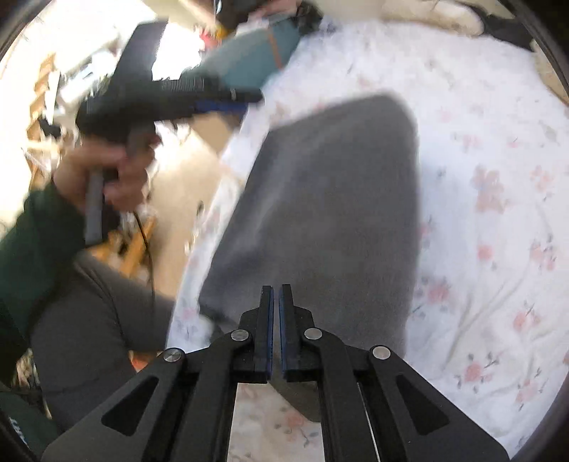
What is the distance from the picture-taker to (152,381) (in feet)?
0.16

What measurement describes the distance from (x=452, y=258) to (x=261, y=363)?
0.20 meters

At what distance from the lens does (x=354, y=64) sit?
0.42m

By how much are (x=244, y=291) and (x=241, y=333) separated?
13.3 cm

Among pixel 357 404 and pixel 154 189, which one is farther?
pixel 154 189

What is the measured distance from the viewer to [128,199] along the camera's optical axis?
0.17m

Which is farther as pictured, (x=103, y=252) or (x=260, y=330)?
(x=103, y=252)

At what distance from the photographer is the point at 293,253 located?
19.6 centimetres

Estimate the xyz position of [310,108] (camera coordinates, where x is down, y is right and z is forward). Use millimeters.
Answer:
(-257, 71, 388)

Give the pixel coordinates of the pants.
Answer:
(320,199)

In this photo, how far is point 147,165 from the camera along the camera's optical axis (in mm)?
168

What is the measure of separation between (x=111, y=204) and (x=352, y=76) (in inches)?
20.50

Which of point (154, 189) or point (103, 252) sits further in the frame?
point (154, 189)

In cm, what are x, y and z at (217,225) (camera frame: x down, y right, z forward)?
(-1.5, -8.7, 32.1)

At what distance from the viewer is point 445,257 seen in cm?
16.6

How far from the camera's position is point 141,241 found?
1.36 m

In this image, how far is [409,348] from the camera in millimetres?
143

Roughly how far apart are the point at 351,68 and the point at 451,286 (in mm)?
529
